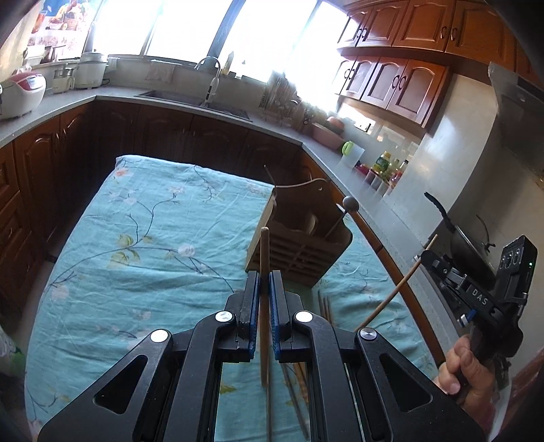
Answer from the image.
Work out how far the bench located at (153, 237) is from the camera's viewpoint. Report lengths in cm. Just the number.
33.9
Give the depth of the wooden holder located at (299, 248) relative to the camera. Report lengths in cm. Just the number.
33.5
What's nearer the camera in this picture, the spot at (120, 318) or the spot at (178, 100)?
spot at (120, 318)
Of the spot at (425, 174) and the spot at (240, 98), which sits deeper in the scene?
spot at (240, 98)
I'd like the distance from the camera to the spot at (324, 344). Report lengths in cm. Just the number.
6.1
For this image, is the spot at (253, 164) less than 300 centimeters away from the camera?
Yes
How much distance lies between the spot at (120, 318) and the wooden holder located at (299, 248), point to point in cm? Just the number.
29.0
